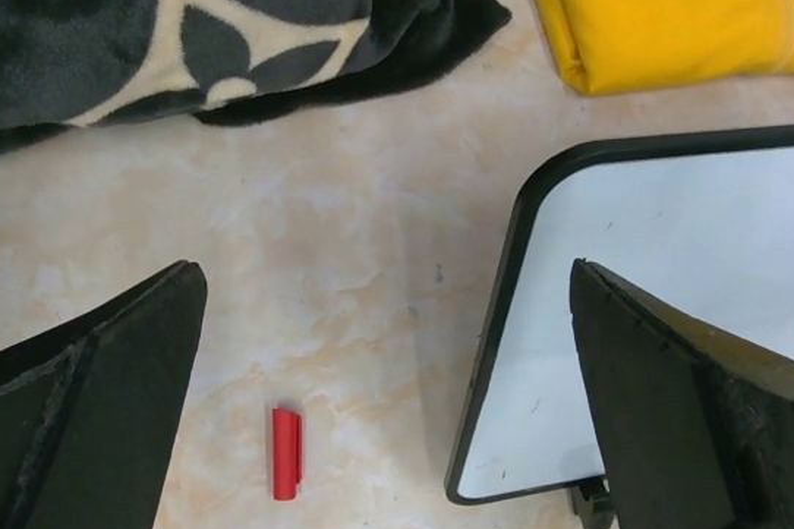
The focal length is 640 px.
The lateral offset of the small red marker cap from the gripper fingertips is 4.8 cm left.
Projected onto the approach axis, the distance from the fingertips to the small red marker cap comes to 2.1 cm.
